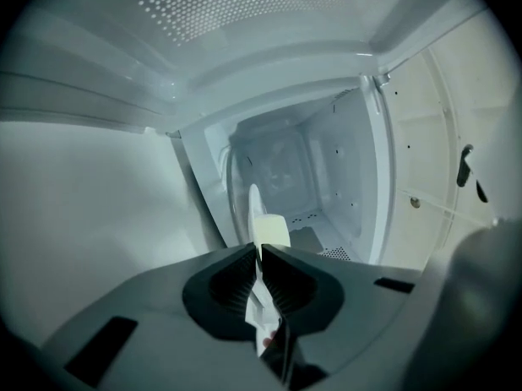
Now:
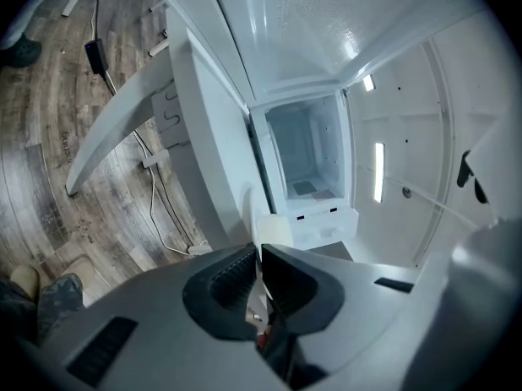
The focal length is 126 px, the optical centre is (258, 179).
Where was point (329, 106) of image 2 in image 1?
[346, 112]
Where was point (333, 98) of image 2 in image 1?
[356, 94]
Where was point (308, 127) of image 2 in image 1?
[307, 148]
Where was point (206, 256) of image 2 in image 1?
on the gripper
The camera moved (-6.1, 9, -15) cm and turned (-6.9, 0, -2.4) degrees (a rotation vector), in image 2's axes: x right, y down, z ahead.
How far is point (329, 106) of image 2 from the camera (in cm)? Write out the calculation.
Same point in image 1: (346, 112)
Lens distortion: too large to triangulate
Estimated depth ≈ 27.6 cm
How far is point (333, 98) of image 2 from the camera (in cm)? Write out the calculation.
Same point in image 1: (356, 94)
Lens distortion: too large to triangulate
Estimated depth ≈ 24.6 cm
